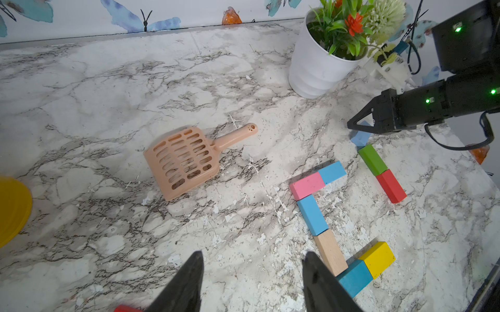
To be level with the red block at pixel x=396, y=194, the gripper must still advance 8.7 in.
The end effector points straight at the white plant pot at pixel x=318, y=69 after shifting 4.8 in to the right and 3.1 in up.
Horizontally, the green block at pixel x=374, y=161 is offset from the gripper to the right.
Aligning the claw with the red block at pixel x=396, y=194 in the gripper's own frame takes 11.4 in to the right and 5.1 in down.
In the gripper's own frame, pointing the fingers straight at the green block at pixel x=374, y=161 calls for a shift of 10.0 in to the right and 3.2 in down.
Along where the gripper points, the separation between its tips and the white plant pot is 11.6 in.
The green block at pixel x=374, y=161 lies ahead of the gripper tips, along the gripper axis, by 10.3 in.
